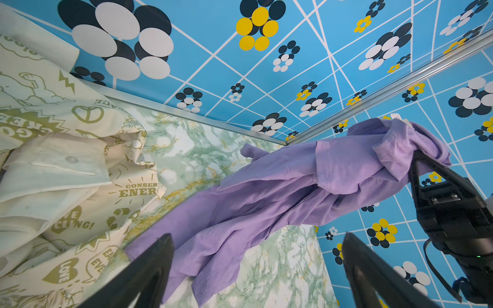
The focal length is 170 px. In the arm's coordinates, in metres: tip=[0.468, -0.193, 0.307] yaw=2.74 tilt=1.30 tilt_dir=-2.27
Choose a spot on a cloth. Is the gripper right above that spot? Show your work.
Cloth: pixel (266, 199)
Spot straight below the gripper: (104, 280)
Offset right in the picture ≈ 0.160 m
Offset up in the picture ≈ 0.109 m
Picture right, in the arm's axes = (cos(yaw), sin(yaw)) = (cos(2.74), sin(2.74)) = (-0.920, 0.391)
Picture up, in the arm's axes = (-sin(yaw), cos(yaw)) = (-0.391, -0.920)
Move = offset right × picture right + offset up × picture up = 0.160 × (-0.920, 0.391) + 0.109 × (-0.391, -0.920) = (-0.190, -0.038) m
Goal = tip + move = (0.468, -0.193) + (-0.190, -0.038) = (0.278, -0.231) m
Distance to move = √((-0.190)² + (-0.038)²) = 0.194 m
Lined up (within 0.02 m)? 0.194 ≥ 0.02, so no
